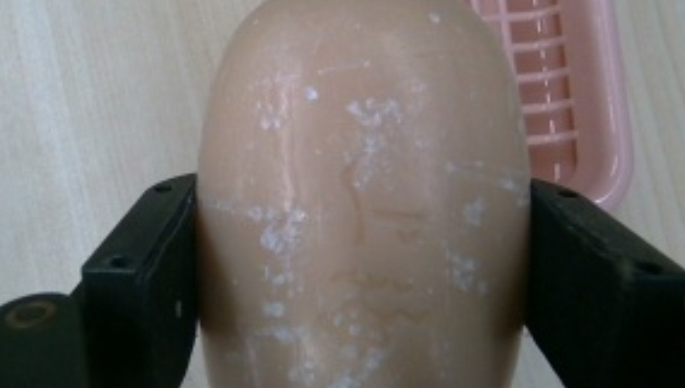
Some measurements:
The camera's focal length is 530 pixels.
**Quick one: depth of the spot at (13,8) in centimetres? Just the number.**
15.8

**Could you figure out which of the spot at (116,109) and the spot at (329,206) is farther away?**
spot at (116,109)

**Looking at this photo, what's the depth of the spot at (447,136) in centimetres? Just the number.**
7.4

**If you stretched a string from the spot at (13,8) straight to the spot at (116,109), how long would it be in centimetres? Just the number.**
4.7

**How much is the distance from the spot at (268,372) to the spot at (490,218) in centimetres? Just the number.**
3.9

**Tell me if the spot at (268,372) is nearer to the camera than 3.4 cm. True or false?**
False

